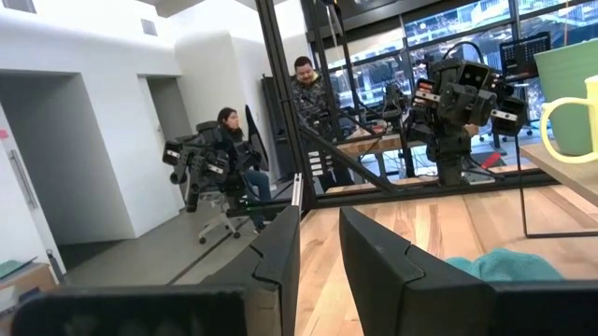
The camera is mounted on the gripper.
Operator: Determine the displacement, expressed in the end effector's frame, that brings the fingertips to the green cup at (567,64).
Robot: 10.5in right, 1.8in up, 9.1in forward
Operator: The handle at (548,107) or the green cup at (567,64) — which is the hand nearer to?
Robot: handle
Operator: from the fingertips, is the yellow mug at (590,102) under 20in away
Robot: Yes
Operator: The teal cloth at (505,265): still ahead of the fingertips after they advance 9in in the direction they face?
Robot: No
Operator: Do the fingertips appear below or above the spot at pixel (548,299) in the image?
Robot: Above
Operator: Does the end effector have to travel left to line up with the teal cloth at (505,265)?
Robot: No
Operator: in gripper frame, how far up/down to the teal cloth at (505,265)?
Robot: 5.9in down
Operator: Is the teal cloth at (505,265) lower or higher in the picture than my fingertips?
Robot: Lower
